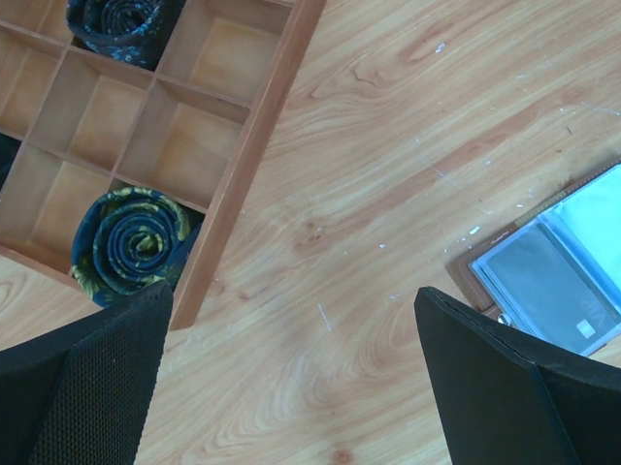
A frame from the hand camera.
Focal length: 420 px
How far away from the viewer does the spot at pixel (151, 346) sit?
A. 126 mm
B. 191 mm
A. 126 mm
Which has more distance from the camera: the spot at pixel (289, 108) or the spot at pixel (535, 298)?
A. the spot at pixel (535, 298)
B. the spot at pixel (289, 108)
B. the spot at pixel (289, 108)
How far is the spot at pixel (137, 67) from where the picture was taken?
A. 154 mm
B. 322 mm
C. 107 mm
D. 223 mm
B. 322 mm
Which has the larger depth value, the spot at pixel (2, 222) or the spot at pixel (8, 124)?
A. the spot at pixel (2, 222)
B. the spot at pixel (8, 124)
B. the spot at pixel (8, 124)
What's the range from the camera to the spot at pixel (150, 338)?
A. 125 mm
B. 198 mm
A. 125 mm
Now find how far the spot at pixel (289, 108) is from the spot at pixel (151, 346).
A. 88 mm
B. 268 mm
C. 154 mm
B. 268 mm
